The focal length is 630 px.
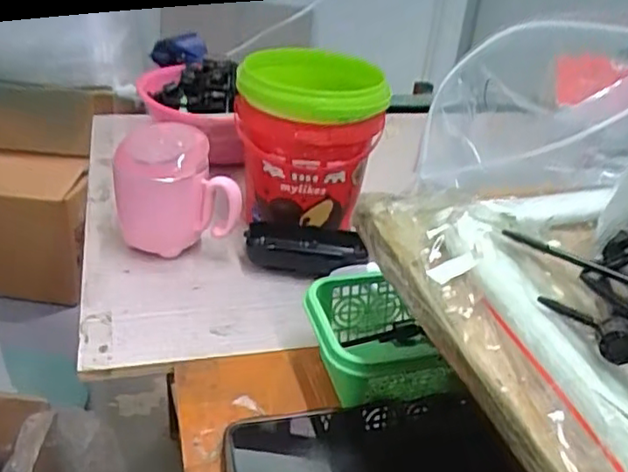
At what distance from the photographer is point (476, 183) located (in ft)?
1.502

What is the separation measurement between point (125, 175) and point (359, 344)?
0.807 feet

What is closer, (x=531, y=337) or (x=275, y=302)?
(x=531, y=337)

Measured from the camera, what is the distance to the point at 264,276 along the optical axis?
54.2cm

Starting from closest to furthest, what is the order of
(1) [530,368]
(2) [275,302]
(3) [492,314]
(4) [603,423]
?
1. (4) [603,423]
2. (1) [530,368]
3. (3) [492,314]
4. (2) [275,302]

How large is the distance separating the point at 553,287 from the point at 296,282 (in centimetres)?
26.9

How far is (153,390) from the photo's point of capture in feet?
4.420

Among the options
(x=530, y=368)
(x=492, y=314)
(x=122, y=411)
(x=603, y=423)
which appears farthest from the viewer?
(x=122, y=411)

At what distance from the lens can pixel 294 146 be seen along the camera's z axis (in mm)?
520

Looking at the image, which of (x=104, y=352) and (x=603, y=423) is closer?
(x=603, y=423)

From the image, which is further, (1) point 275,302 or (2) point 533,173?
(1) point 275,302

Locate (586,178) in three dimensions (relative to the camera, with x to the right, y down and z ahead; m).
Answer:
(0.196, -0.042, 0.454)

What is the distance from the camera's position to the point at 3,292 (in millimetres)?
1610

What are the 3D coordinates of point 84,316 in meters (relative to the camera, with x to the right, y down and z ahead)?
(-0.176, 0.062, 0.482)

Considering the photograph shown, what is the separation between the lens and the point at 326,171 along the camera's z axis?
536mm

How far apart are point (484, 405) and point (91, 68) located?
4.922 ft

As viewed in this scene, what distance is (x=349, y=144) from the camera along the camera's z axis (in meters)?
0.531

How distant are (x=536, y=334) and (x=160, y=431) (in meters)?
1.144

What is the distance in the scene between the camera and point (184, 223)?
550mm

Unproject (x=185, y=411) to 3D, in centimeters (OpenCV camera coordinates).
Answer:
(-8.3, 11.3, 40.8)

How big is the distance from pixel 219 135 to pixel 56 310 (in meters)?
1.096

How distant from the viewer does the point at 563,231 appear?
0.362 metres

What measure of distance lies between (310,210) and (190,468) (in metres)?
0.258
